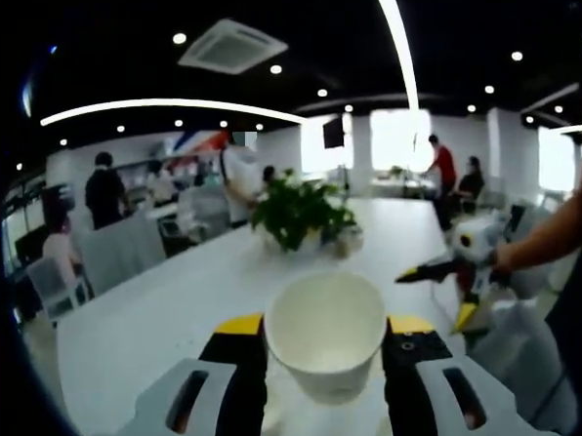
Okay, the spot at column 278, row 226 versus the spot at column 362, row 131: which one's closer to the camera?

It's the spot at column 278, row 226.

Is the spot at column 353, row 167 less than 2.2m from the camera? Answer yes or no.

No.

Could you estimate how far the spot at column 329, row 174 is from the camera? Round it.

Roughly 5.3m from the viewpoint.

What depth would a depth sensor at the camera report for the spot at column 246, row 216? Round it.

About 1.5m.

Tell me the distance from the viewpoint to the spot at column 243, row 116. Round it.

The camera is 5.4m from the spot at column 243, row 116.

Guess how far the spot at column 491, row 231 is from the lens. Round it.

It's roughly 0.2m from the lens.

